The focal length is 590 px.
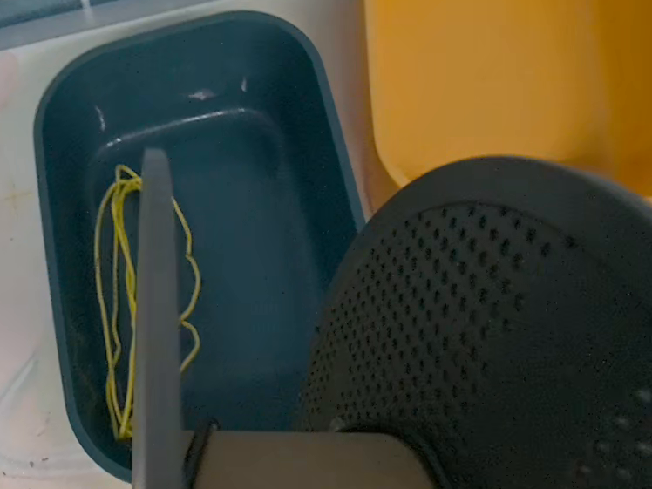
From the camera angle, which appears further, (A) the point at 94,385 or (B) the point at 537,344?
(A) the point at 94,385

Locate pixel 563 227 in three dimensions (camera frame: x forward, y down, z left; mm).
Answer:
(103, -1, -32)

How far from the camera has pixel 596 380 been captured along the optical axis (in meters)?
0.094

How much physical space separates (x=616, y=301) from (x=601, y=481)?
0.075ft

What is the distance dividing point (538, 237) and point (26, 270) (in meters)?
0.339

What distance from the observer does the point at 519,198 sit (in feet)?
0.369

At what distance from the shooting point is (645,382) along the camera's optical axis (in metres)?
0.088

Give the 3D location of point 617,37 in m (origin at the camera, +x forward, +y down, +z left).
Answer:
(0.454, -0.103, -0.158)

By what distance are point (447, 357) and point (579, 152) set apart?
1.111 feet

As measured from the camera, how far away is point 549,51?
0.462 m

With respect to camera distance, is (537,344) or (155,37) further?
(155,37)

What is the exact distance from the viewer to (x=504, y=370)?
110mm

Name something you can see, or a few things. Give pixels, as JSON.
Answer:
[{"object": "blue tray", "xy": [173, 24]}]

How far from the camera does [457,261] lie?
12.5 cm

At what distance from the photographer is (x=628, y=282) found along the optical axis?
9.2cm

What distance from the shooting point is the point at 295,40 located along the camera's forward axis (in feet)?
1.207

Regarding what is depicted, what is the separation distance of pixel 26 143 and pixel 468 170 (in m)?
0.364

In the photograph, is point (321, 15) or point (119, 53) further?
point (321, 15)
